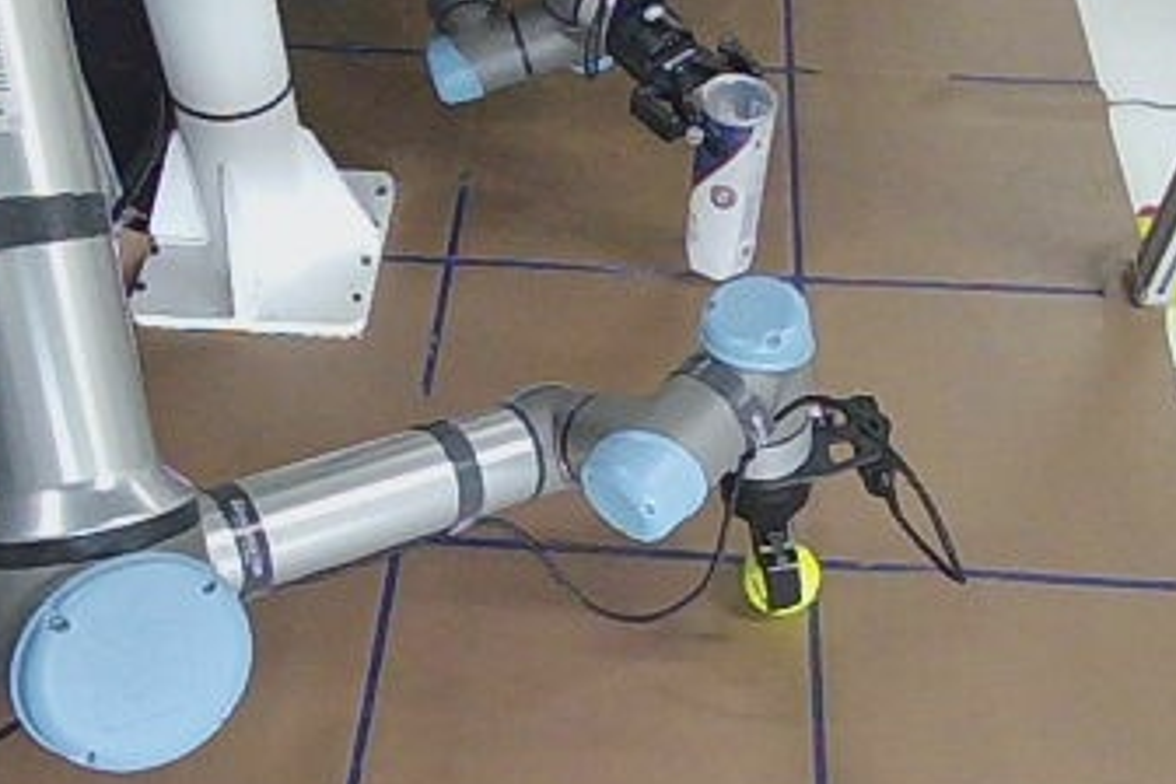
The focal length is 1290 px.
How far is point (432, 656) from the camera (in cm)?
117.9
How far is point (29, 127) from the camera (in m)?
0.587
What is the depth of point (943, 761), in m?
1.115
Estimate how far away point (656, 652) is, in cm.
117.8
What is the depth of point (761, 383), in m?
0.886
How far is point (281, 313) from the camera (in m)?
1.411
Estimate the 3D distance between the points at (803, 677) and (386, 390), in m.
0.533
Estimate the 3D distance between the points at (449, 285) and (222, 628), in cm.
87.3
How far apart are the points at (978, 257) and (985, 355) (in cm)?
15.8
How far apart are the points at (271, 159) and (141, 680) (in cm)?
84.7
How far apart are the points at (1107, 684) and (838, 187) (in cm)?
71.2
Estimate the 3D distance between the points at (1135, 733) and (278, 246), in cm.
99.7
